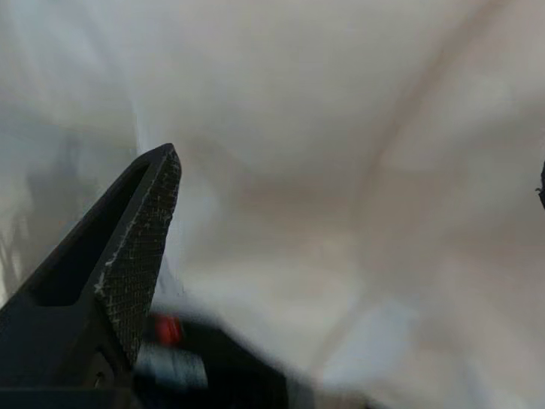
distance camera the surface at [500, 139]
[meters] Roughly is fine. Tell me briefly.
Looks like 0.13 m.
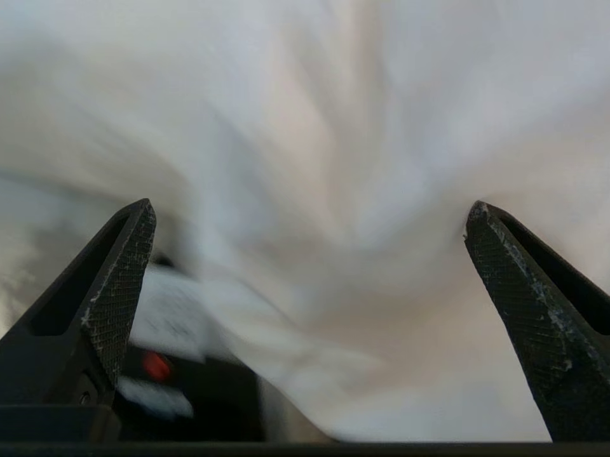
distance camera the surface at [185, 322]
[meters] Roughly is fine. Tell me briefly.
Looks like 0.53 m.
